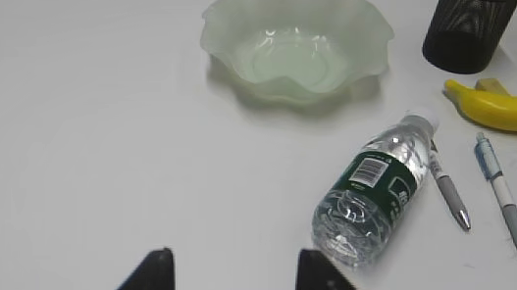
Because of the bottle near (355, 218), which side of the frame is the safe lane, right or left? left
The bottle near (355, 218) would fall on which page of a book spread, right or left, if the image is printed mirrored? left
